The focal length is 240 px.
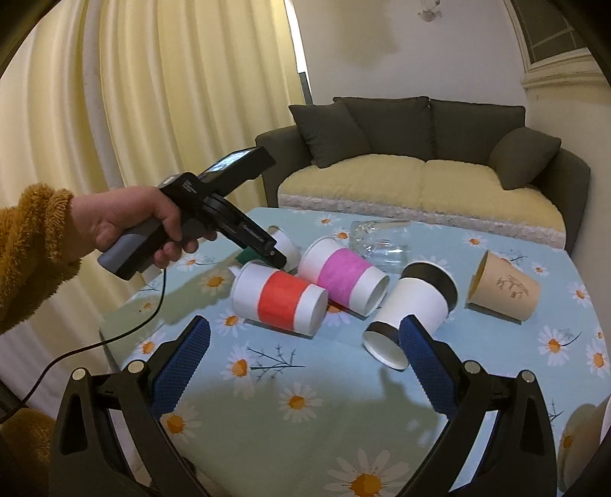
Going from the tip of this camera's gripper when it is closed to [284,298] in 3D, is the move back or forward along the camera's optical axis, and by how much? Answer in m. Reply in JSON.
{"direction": "forward", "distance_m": 0.102}

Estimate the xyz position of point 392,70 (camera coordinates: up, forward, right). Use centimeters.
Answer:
(104.9, 95.8, 51.1)

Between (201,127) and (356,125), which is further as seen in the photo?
(356,125)

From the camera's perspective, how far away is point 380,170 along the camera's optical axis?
2.760 feet

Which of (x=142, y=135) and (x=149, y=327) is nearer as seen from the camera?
(x=149, y=327)

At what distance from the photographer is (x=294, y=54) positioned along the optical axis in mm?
1206

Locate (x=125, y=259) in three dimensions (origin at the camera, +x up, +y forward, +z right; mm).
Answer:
(-6, 186, -177)

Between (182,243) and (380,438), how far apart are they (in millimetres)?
268

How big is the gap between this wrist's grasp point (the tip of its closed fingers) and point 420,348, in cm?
6.6

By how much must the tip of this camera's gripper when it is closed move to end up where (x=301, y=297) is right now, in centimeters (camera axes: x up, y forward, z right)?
(-0.6, 10.0, -0.2)

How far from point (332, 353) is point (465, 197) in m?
0.677

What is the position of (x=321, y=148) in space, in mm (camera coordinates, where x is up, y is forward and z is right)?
(460, 945, 81)

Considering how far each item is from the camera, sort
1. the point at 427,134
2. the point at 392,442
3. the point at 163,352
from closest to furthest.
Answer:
1. the point at 163,352
2. the point at 392,442
3. the point at 427,134

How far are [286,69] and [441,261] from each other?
1.561 meters

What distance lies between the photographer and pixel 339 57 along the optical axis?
1.060 m

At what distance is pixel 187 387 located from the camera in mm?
203

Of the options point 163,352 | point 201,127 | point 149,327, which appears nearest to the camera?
point 163,352

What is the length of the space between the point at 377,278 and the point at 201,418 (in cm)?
23.1

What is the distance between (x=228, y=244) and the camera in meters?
0.472

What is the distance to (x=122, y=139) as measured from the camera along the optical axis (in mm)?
556

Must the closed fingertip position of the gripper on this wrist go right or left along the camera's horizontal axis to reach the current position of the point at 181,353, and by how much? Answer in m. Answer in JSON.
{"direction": "left", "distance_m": 0.051}

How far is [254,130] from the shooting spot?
109.9 cm

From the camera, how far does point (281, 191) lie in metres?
0.930

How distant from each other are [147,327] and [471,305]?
454 millimetres

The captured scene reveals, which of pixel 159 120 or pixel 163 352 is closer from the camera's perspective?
pixel 163 352

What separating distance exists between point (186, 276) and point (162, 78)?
80.4 centimetres

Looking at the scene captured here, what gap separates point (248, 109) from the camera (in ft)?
3.355
